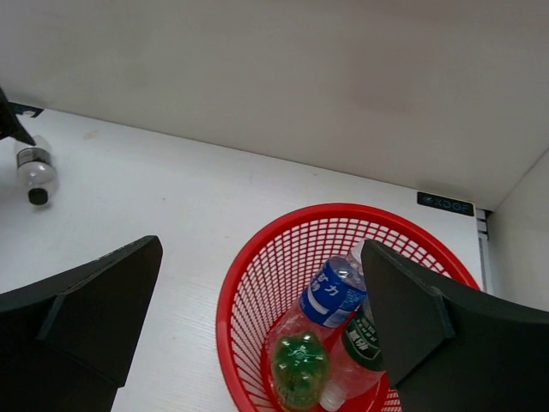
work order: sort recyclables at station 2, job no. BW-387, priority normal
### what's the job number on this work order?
BW-387

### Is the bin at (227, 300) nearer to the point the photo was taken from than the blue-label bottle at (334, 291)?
yes

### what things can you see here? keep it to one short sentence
a red plastic basket with a few bottles in it, another bottle off to the left, and black gripper fingers on a white surface.

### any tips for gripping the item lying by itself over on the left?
grip gently, don't crush it

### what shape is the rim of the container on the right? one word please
round

